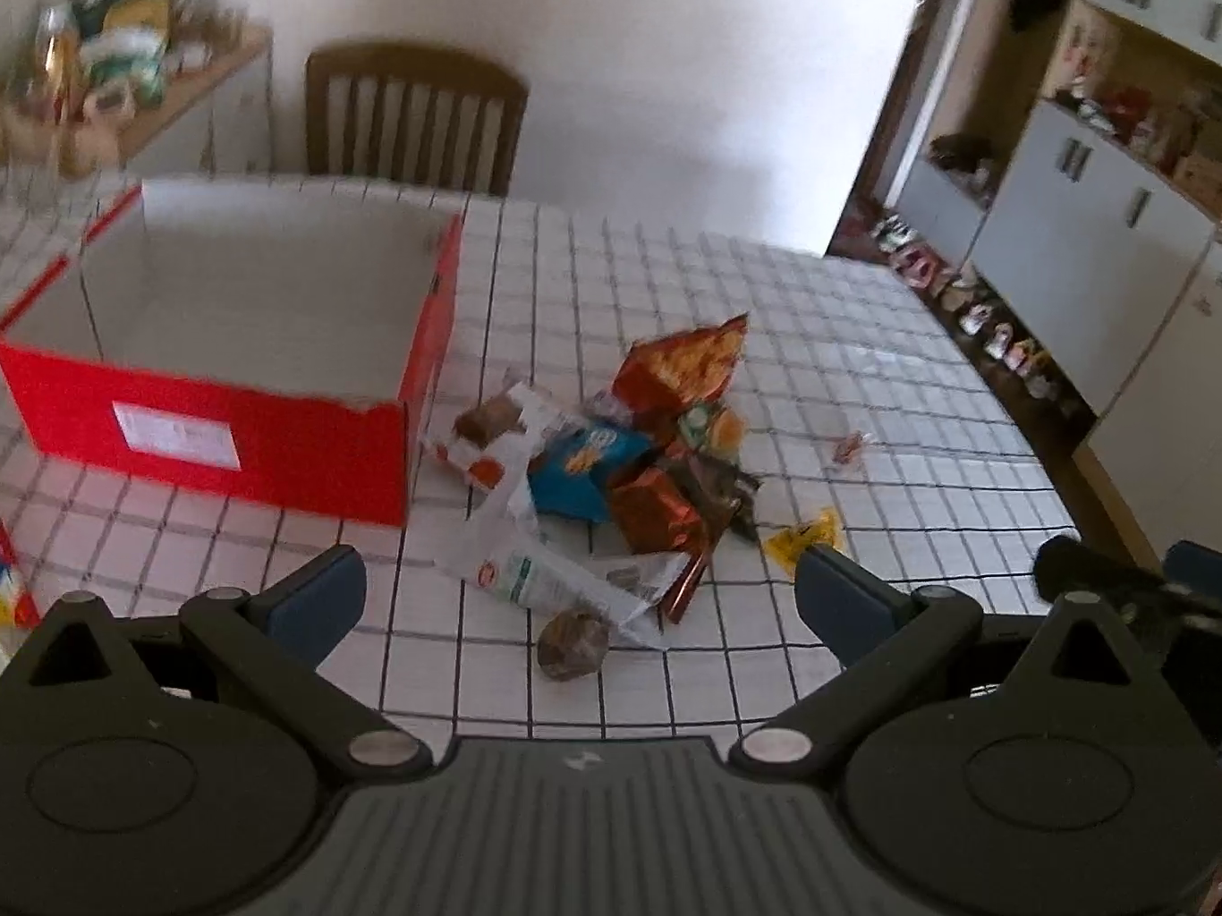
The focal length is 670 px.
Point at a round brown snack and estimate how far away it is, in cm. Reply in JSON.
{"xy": [576, 636], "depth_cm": 32.1}
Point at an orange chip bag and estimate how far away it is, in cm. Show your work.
Location: (670, 373)
Opposite edges: (612, 391), (738, 357)
Apparent size = √((738 − 612)² + (391 − 357)²) = 131 px
Actual size ≈ 9.4 cm
Depth = focal length × actual size / apparent size = 670 × 9.4 / 131 = 48.1 cm
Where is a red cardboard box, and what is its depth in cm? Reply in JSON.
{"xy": [253, 341], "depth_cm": 47.4}
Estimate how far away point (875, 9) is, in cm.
111.6
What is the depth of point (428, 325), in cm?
37.4
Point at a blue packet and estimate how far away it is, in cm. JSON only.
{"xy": [576, 466], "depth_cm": 40.3}
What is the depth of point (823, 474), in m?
0.489
